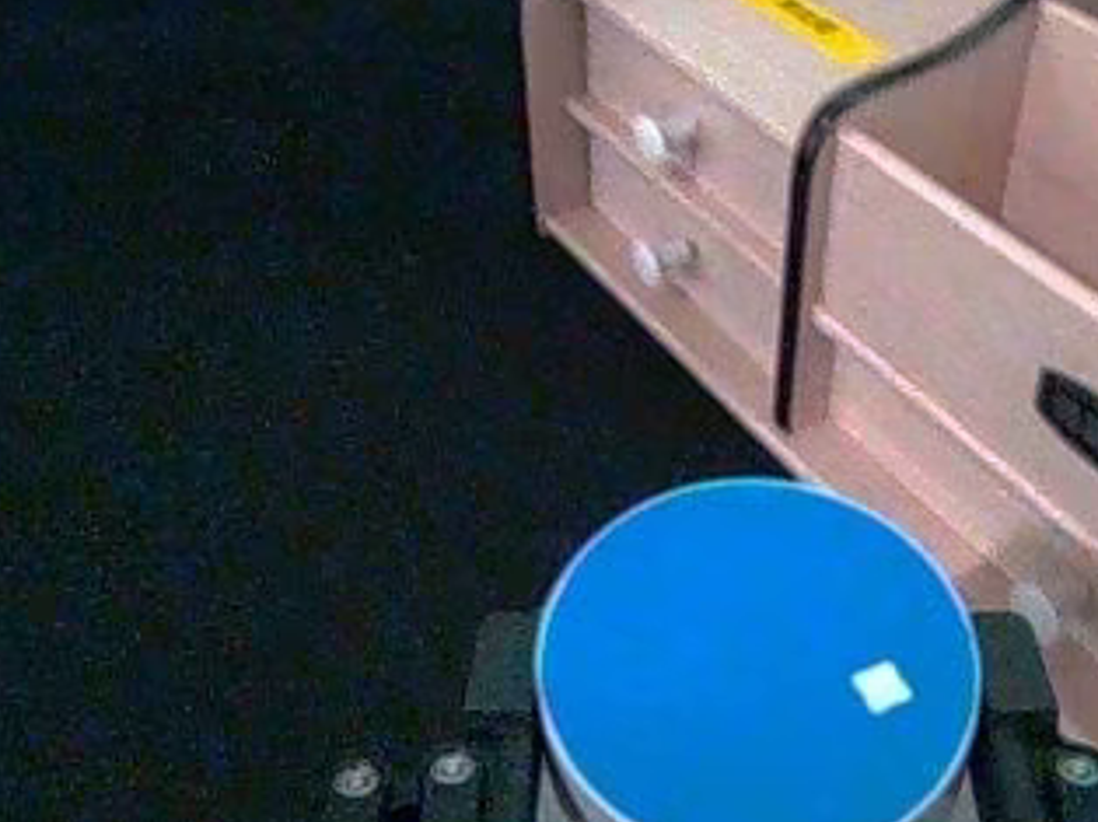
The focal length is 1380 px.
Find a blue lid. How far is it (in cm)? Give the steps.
Position in the image: (757, 659)
Edges: (536, 673), (977, 673)
Span in pixels = 977 - 536 = 441 px
True span ~ 4.5 cm
Depth = focal length * true span / span in pixels = 1380 * 4.5 / 441 = 14.1 cm
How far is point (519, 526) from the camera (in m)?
0.32
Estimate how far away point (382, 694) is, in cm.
28.1
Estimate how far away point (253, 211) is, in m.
0.41
